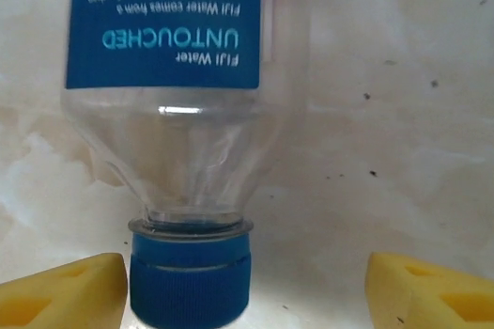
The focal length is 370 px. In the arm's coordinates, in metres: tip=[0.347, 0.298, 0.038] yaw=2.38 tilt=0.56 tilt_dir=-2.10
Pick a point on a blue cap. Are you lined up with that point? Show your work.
Blue cap: at (189, 285)
Going straight down, the gripper lands at: (246, 271)
Error right in the picture ≈ -0.011 m
Error up in the picture ≈ 0.000 m
Picture right, in the arm's axes = (cos(yaw), sin(yaw)) = (cos(2.38), sin(2.38)) = (-0.724, 0.690)
Picture up, in the arm's axes = (-sin(yaw), cos(yaw)) = (-0.690, -0.724)
Move = error right · picture right + error up · picture up = -0.011 · (-0.724, 0.690) + 0.000 · (-0.690, -0.724) = (0.008, -0.008) m
Target = tip + move = (0.347, 0.298) + (0.008, -0.008) = (0.355, 0.290) m
Distance to move = √(0.008² + (-0.008)²) = 0.011 m
Lined up (within 0.02 m)? 0.011 < 0.02, so yes
